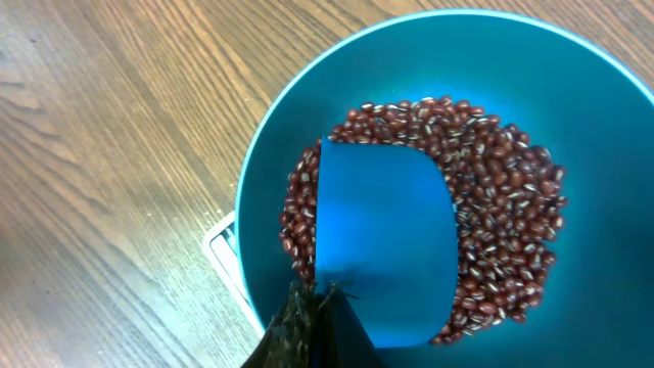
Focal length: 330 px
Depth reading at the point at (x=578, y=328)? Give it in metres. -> Roughly 0.140 meters from the viewpoint.
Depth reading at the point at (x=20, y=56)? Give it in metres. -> Roughly 0.291 meters from the viewpoint.
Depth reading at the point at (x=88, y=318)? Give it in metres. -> Roughly 0.278 meters from the viewpoint.
